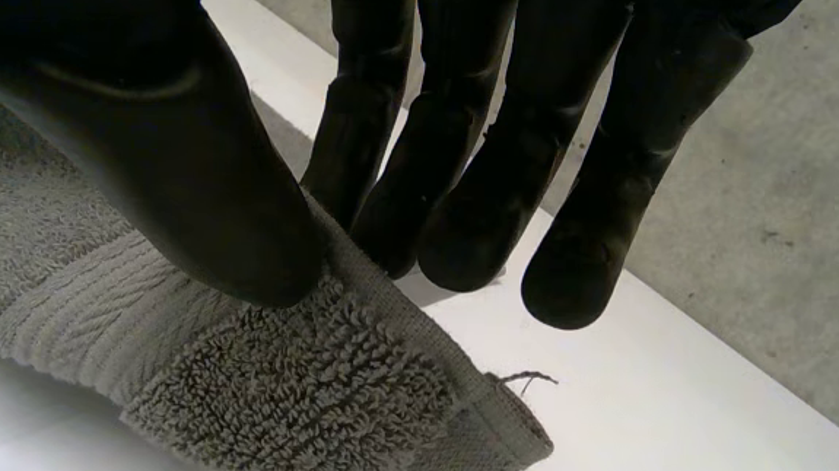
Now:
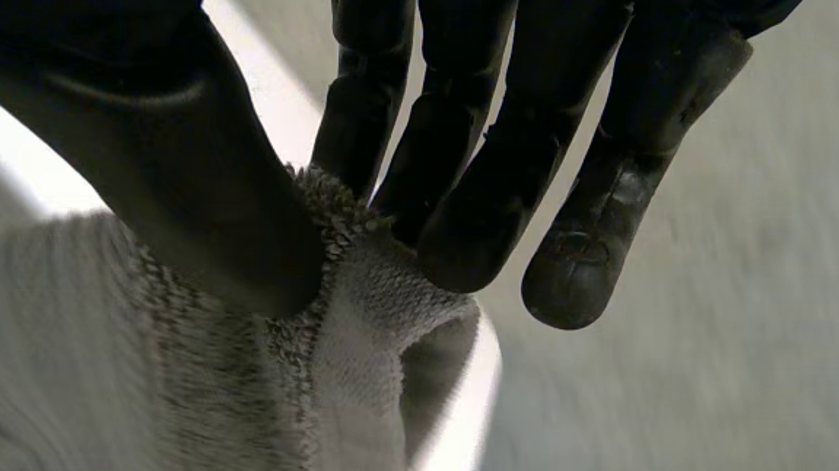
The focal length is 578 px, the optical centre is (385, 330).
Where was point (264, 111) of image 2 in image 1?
hidden
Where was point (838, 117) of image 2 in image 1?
out of view
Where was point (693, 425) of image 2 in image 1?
out of view
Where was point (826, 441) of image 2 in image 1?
out of view
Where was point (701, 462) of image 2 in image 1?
out of view
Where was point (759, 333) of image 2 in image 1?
out of view
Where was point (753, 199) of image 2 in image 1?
out of view
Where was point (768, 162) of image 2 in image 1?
out of view
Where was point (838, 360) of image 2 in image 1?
out of view
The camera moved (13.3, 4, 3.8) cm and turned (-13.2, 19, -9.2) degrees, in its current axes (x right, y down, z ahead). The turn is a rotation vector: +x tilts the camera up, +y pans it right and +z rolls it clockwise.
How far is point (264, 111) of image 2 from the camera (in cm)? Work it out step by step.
Match in image 1: hidden, so can't triangulate
Estimated depth ≈ 53.7 cm
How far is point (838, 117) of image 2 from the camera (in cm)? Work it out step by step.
Match in image 1: out of view, so can't triangulate
Estimated depth ≈ 48.4 cm
